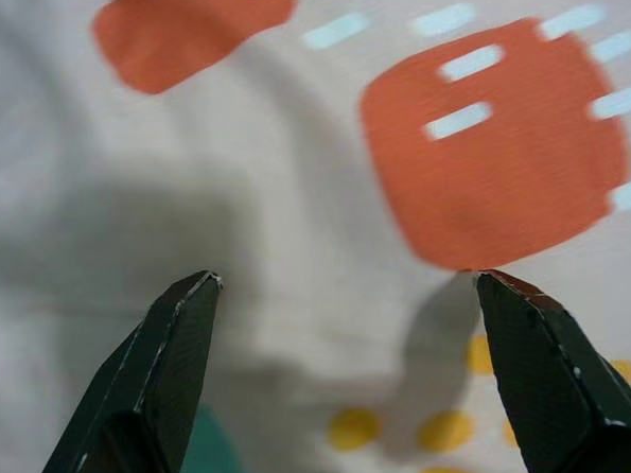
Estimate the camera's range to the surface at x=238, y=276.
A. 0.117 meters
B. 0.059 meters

A

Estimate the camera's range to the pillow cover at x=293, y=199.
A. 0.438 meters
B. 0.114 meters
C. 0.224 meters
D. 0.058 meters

B

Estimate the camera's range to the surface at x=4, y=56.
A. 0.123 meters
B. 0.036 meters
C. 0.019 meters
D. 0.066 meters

A

